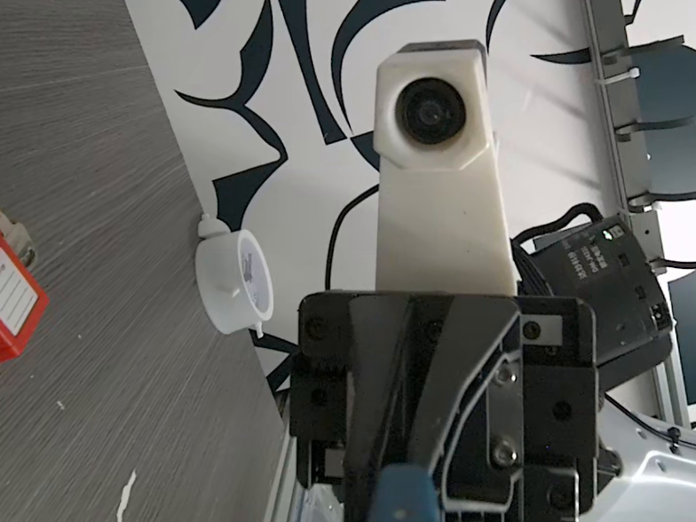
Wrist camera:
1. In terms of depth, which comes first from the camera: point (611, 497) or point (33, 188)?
Point (611, 497) is closer to the camera.
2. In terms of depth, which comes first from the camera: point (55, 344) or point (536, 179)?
Point (55, 344) is closer to the camera.
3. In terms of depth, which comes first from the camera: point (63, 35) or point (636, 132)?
Point (63, 35) is closer to the camera.
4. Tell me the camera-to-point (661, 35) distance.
Maybe 59 cm.
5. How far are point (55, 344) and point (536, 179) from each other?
That's roughly 50 cm.
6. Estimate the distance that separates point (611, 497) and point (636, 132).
Roughly 41 cm in a straight line.
